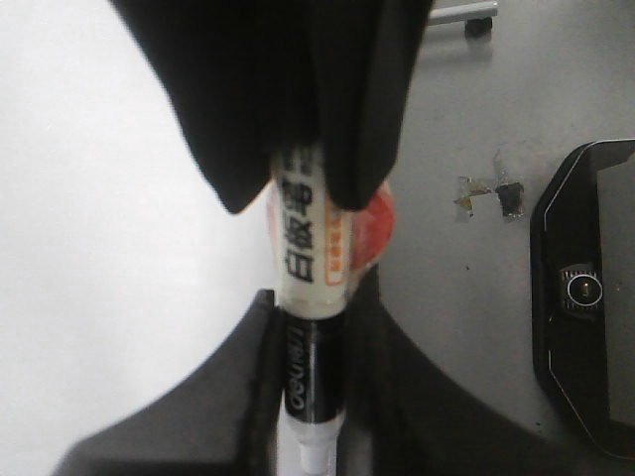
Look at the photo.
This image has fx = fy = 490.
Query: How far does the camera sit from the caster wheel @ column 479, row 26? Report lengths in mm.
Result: 1060
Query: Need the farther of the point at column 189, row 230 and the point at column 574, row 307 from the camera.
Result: point at column 574, row 307
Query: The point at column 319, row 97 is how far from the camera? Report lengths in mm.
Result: 69
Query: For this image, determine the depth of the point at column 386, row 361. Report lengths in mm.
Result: 86
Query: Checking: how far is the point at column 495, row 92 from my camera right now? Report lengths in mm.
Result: 1027
